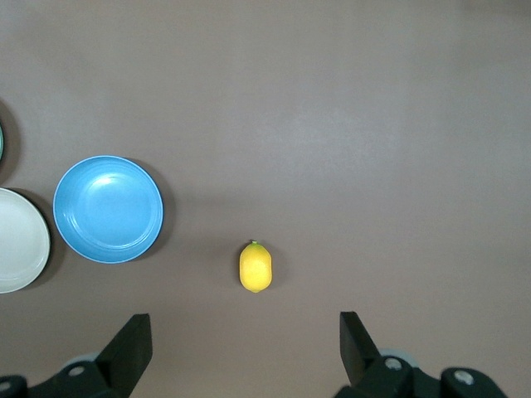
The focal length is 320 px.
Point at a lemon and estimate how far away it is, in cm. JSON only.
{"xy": [255, 257], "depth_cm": 55.6}
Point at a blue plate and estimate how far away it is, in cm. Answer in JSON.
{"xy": [108, 201], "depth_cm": 58.9}
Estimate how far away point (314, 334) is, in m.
0.628
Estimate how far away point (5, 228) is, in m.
0.592
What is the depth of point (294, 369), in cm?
63.4
